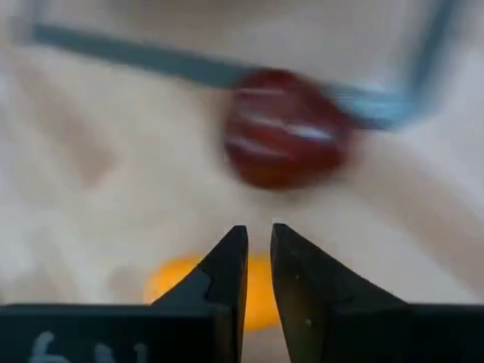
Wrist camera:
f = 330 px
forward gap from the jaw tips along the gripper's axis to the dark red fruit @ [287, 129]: 0.09 m
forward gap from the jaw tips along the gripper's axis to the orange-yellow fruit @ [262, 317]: 0.06 m
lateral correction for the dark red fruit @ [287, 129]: Right
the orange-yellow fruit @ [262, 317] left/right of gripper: Right
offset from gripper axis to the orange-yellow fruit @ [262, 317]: Right 0.01 m; down 0.09 m
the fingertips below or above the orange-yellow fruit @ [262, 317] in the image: Above
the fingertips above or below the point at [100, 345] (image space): Above
